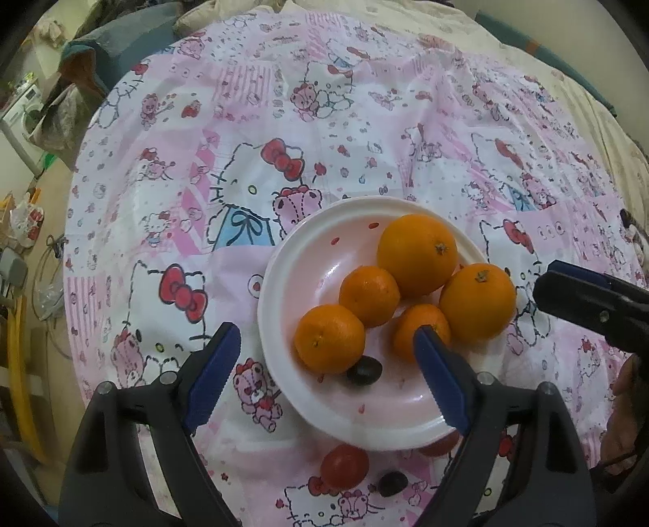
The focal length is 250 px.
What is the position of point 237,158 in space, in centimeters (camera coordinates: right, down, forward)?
(-9.3, -10.6, 23.5)

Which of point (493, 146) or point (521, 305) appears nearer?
point (521, 305)

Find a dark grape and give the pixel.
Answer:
(392, 483)

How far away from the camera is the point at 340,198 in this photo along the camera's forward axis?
0.717ft

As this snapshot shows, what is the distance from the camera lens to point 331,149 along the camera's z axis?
9.28 inches

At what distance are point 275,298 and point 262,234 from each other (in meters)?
0.06

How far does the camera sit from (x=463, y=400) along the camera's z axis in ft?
0.20

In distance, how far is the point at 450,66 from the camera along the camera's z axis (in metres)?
0.33

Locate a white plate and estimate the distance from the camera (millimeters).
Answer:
(300, 251), 187 millimeters

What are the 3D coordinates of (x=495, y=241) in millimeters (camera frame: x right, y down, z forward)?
(170, -19, 208)

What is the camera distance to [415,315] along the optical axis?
16.0 cm

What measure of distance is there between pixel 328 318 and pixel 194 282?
0.10m

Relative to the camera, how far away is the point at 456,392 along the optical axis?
0.07 metres

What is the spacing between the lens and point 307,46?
0.31 metres

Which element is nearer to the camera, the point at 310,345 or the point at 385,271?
the point at 310,345

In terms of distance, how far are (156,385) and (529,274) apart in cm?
30.0

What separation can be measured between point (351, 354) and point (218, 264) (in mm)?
116

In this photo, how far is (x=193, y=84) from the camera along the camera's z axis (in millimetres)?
250

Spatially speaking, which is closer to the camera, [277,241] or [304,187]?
[277,241]
